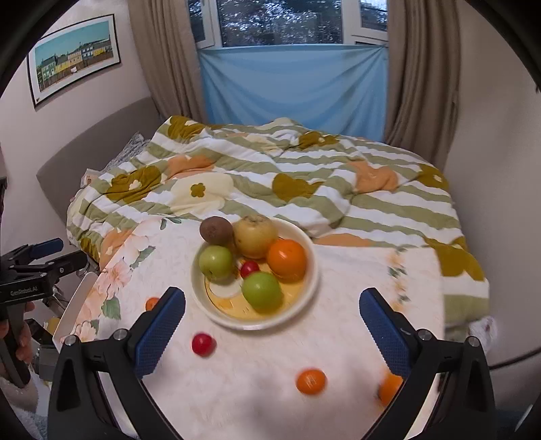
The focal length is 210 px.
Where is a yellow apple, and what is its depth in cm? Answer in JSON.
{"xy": [255, 235], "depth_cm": 30.9}
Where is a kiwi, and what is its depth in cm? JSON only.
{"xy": [215, 230], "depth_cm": 29.9}
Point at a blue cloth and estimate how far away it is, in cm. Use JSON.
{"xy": [291, 88], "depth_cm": 116.6}
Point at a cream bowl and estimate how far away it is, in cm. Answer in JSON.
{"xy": [313, 271], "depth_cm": 29.3}
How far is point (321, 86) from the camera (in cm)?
109.9
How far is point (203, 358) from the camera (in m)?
0.241
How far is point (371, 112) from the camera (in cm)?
111.4
